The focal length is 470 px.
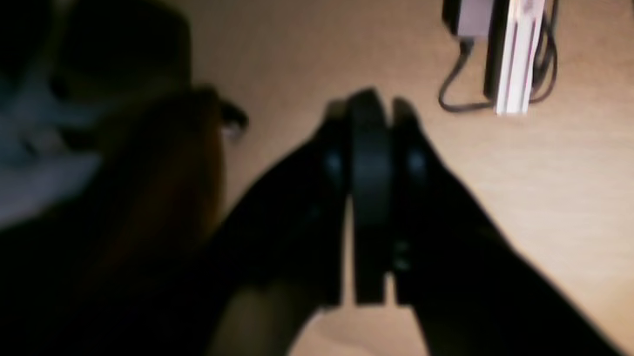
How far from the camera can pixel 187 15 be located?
0.763ft

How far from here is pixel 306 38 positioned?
0.233 m

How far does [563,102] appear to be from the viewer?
0.238m

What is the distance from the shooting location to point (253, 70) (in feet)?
0.803

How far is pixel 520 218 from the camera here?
0.921 feet

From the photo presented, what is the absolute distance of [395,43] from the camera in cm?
22.9

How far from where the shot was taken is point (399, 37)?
22.7 centimetres

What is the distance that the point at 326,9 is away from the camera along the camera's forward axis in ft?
0.737

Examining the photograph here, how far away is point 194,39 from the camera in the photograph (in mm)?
239
